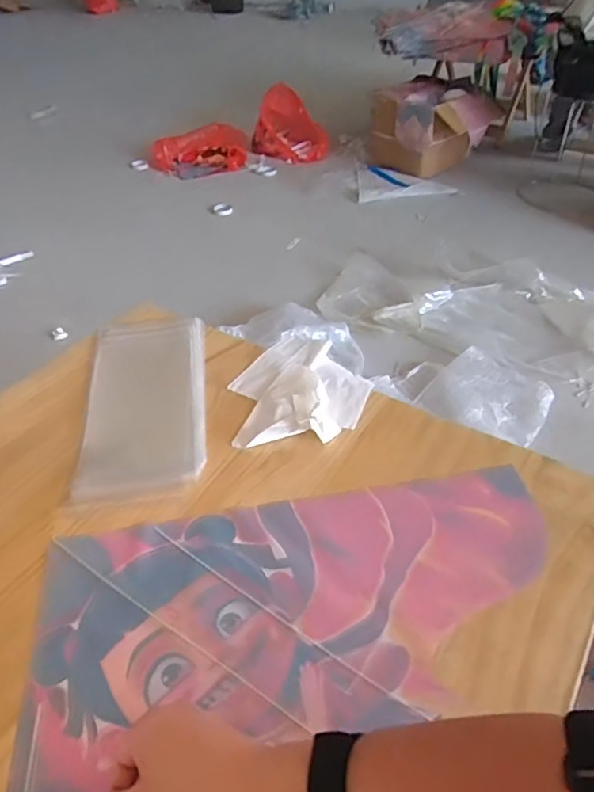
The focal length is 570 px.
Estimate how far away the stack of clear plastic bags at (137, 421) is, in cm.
77.5
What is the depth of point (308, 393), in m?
0.772
